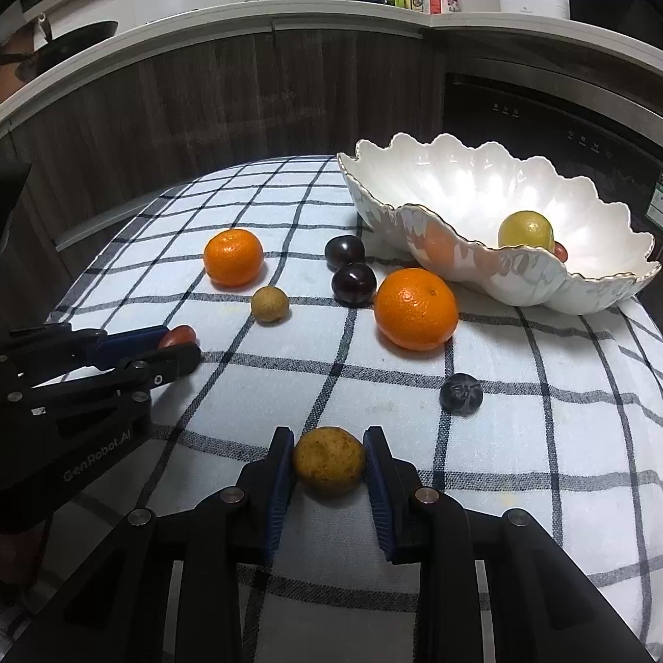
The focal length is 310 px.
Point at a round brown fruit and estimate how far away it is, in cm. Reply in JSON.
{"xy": [327, 457], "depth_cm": 10.2}
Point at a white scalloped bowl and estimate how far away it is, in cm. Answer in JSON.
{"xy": [438, 201], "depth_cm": 29.0}
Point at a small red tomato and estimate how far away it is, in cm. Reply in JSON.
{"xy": [180, 334], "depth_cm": 16.9}
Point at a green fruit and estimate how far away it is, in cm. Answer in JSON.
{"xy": [523, 229], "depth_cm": 17.8}
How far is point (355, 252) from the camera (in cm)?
21.2
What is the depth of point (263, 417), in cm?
14.8
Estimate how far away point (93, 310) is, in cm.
21.2
